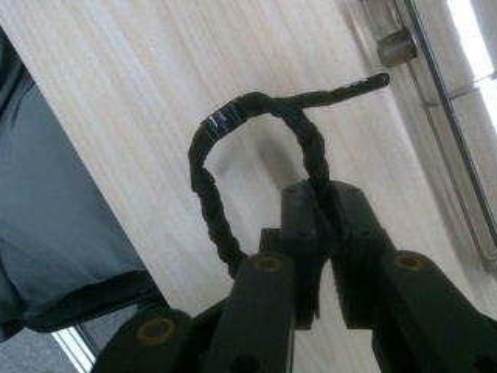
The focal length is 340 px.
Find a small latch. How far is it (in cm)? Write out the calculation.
Position in the image: (395, 47)
Opposite edges: (378, 55), (413, 40)
Size in pixels = √((413 − 378)² + (55 − 40)²) = 38 px
Physical size ≈ 1.2 cm
Distance from the camera = focal length × physical size ÷ size in pixels = 340 × 1.2 ÷ 38 = 10.7 cm
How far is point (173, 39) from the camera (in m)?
0.13
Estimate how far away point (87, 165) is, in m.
0.15
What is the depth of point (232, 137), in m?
0.14
